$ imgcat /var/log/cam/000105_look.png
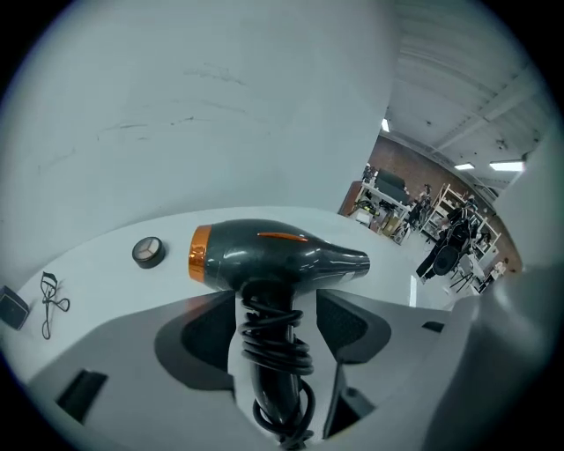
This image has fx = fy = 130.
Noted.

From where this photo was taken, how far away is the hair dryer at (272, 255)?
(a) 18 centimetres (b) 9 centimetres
b
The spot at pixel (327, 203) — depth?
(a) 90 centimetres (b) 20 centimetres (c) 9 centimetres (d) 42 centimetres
a
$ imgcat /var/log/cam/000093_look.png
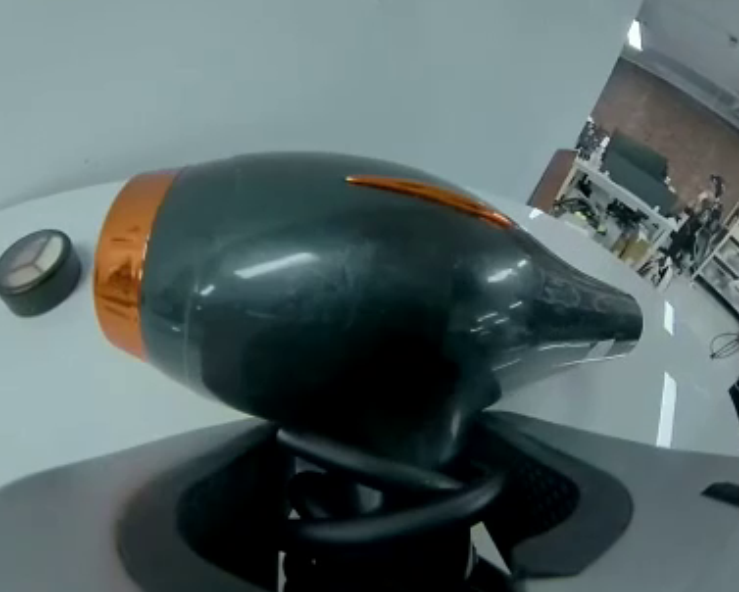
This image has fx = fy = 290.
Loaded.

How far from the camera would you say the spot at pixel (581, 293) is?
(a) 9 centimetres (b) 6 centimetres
a
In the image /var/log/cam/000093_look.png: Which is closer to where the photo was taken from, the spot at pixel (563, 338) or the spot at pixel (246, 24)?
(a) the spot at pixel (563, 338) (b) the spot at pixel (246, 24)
a
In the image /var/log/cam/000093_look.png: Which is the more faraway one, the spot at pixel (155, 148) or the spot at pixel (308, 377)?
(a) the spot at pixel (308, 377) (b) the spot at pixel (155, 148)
b
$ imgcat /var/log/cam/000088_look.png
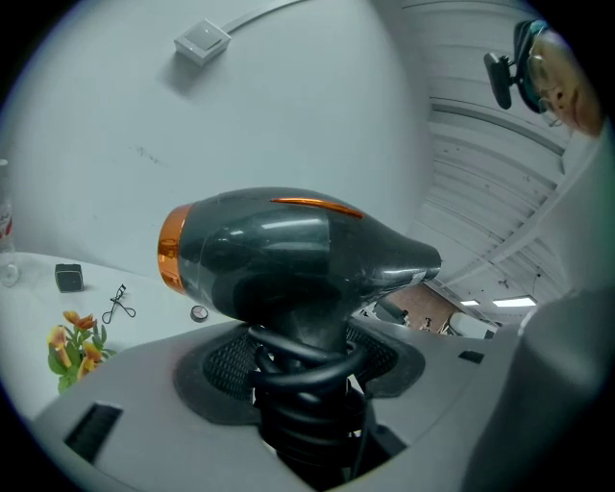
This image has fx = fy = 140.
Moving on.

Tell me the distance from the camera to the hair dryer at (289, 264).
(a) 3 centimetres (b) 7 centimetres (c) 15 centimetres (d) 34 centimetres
b
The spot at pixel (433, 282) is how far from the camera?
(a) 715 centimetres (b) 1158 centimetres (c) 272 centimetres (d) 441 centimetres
d
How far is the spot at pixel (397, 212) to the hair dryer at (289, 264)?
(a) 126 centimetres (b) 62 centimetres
a
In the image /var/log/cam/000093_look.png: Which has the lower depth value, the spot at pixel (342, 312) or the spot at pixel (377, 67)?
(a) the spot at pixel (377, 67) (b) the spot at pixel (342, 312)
b
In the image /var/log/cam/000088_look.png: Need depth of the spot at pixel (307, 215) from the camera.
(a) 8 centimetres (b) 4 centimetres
a
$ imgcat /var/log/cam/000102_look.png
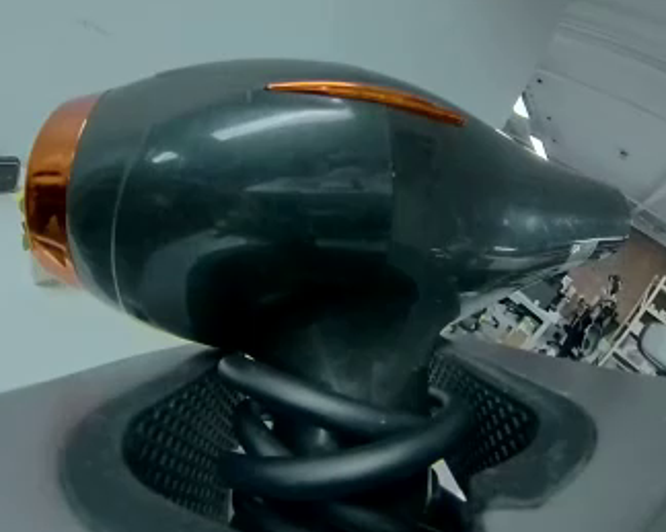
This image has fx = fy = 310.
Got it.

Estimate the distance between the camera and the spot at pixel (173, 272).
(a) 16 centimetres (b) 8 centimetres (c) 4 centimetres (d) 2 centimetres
b
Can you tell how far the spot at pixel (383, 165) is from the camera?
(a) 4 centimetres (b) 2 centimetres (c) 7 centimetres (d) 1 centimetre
c
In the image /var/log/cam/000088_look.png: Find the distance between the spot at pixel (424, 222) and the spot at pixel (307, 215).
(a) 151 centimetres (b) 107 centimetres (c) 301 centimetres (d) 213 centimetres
c
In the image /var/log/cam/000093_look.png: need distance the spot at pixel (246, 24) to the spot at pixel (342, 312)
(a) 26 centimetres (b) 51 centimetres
a
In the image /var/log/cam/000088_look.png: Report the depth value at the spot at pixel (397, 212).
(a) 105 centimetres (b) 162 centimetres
a
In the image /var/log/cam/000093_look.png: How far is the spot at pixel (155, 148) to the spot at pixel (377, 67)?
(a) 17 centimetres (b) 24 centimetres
b
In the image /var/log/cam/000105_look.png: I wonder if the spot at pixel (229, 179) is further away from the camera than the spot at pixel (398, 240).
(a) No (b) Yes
a
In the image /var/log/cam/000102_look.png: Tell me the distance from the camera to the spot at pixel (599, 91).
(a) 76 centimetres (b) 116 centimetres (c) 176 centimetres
c
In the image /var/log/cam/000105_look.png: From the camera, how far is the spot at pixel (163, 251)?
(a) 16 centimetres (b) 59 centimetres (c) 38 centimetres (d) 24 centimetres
a
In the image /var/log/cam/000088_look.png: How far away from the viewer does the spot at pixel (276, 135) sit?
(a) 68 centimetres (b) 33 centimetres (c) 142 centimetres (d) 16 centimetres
b
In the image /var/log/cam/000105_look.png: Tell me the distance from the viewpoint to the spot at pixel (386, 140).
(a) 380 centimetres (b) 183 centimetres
a
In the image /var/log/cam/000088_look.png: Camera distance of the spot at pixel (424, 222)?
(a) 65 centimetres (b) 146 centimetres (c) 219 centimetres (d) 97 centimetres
c
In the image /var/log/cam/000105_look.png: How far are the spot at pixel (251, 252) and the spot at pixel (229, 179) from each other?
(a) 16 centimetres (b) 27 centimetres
b
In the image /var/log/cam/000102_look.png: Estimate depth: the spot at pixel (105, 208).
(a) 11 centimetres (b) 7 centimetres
b
